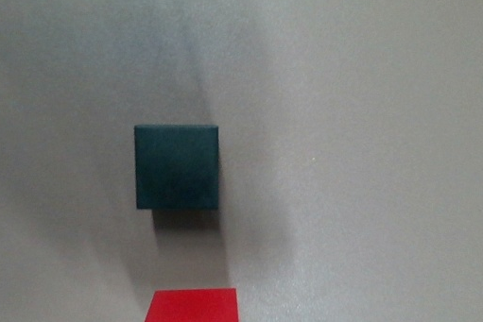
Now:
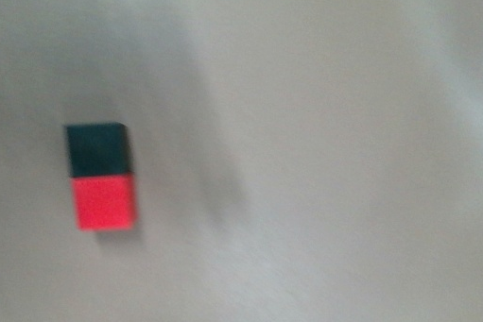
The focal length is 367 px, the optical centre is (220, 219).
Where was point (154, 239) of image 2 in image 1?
hidden
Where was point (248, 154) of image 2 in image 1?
[388, 190]
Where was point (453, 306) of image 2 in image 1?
out of view
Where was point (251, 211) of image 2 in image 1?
[380, 272]
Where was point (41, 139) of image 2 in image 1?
[94, 136]
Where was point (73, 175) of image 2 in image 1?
[141, 199]
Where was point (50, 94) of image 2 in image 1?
[116, 73]
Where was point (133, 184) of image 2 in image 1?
[218, 216]
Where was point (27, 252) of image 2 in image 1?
[55, 294]
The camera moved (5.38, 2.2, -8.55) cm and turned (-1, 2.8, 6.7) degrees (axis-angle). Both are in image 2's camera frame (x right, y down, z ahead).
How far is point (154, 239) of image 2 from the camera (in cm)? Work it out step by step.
Match in image 1: hidden, so can't triangulate
Estimated depth: about 28.2 cm
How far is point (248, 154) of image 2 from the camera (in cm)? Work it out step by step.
Match in image 1: (388, 190)
Lens distortion: small
Corrected for the turn = (388, 190) rotated by (1, -2.8, -6.7) degrees = (362, 166)
Parallax in x = 362 - 248 = 114 px
Pixels from centre = 362 - 220 = 142 px
Depth = (focal length * move right - pixels from centre * move ahead) / parallax = (367 * 5.38 - 142 * (-8.55)) / 114 = (1974.46 - (-1214.1)) / 114 = 3188.56 / 114 = 28.0 cm
